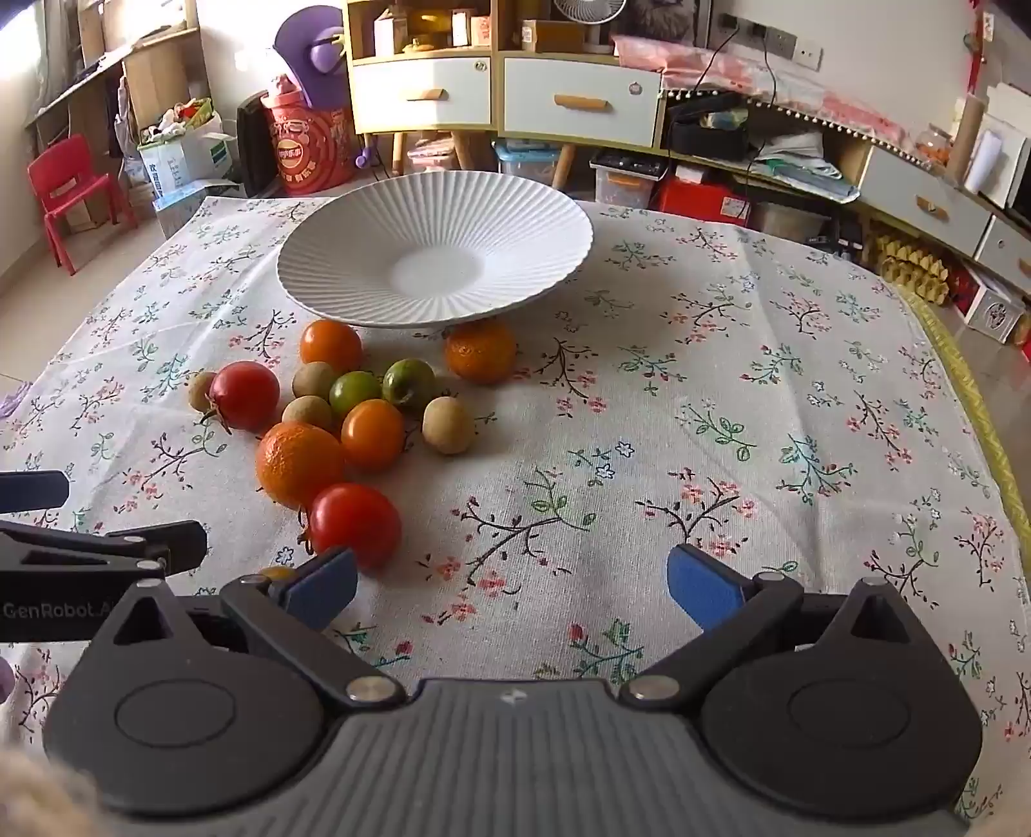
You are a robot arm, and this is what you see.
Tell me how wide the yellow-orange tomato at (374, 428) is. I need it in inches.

1.2 in

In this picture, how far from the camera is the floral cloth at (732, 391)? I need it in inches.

9.9 in

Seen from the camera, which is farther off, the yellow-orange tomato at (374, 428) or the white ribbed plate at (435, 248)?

the white ribbed plate

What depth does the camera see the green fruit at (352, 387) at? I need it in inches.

9.0 in

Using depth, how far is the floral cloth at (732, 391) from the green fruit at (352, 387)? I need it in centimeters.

20.5 cm

